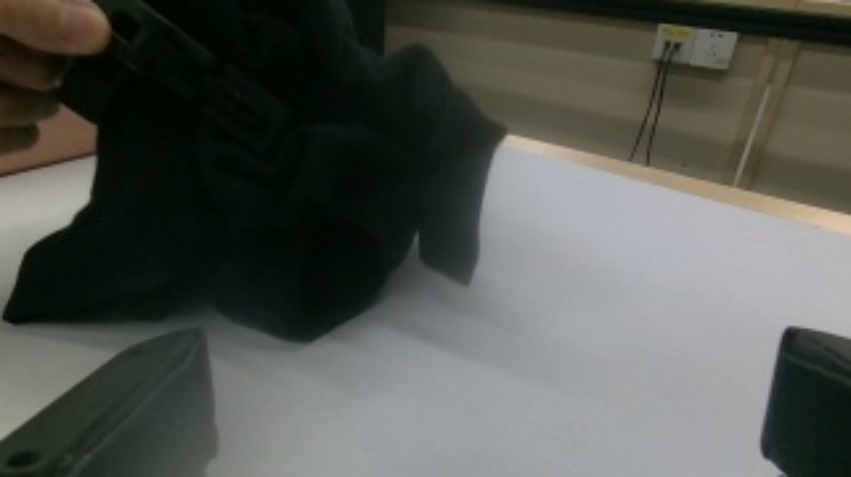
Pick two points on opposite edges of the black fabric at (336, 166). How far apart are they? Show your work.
Actual size ≈ 16.0 cm
Edges: (100, 153), (487, 175)
Size in pixels = √((487 − 100)² + (175 − 153)²) = 388 px
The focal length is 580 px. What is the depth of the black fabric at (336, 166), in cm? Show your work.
Depth = focal length × actual size ÷ size in pixels = 580 × 16.0 ÷ 388 = 23.9 cm
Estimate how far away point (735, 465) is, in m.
0.203
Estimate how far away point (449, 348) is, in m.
0.250
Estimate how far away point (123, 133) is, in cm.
22.8
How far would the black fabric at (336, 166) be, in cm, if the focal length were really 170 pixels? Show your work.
Depth = focal length × actual size ÷ size in pixels = 170 × 16.0 ÷ 388 = 7.0 cm
